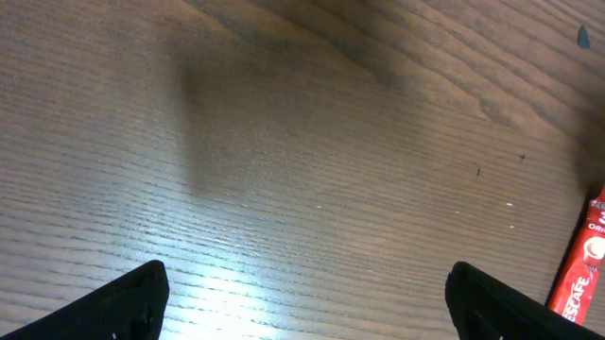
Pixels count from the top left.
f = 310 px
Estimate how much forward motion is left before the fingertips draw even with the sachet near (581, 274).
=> around 4.4 inches
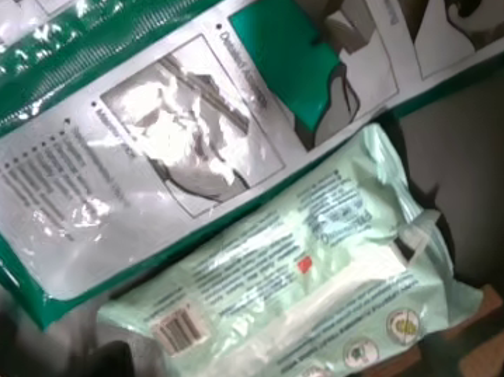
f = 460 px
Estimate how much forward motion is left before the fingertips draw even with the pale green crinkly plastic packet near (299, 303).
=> around 2.5 inches
